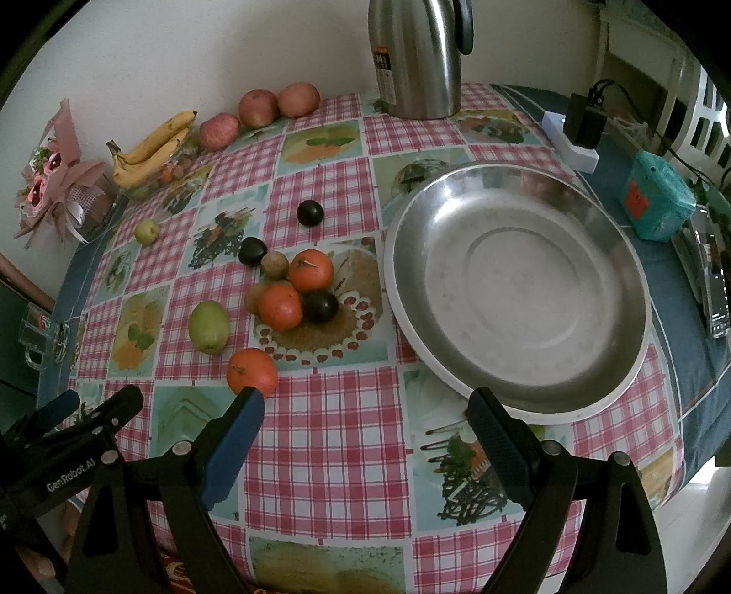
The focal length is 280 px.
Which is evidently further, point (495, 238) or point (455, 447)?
point (495, 238)

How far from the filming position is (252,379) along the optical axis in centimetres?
18.0

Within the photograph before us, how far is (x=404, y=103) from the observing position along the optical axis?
311 millimetres

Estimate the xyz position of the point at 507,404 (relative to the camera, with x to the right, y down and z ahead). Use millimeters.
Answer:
(86, 54, 147)

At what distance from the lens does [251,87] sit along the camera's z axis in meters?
0.365

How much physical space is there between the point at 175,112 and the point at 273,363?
1.886ft

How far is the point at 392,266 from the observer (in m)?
0.192

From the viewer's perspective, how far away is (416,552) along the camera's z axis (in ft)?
0.432

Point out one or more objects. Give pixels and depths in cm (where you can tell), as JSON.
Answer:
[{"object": "lone orange", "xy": [252, 371], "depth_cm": 18.1}, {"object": "steel plate", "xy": [518, 292], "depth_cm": 20.1}, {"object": "charger", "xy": [580, 128]}, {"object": "teal box", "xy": [658, 203]}, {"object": "green mango", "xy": [208, 327], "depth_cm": 20.4}]

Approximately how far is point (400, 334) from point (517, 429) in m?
0.136

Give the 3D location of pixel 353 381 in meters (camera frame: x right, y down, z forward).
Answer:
(-0.008, 0.048, 0.197)

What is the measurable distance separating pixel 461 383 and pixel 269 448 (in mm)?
143

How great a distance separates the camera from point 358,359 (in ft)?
0.667

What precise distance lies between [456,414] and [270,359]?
13.7 centimetres

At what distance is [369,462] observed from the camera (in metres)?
0.168

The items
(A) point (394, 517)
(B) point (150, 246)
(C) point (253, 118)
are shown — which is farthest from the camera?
(C) point (253, 118)

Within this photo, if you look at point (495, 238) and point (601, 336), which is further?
point (495, 238)

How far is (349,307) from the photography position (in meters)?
0.222
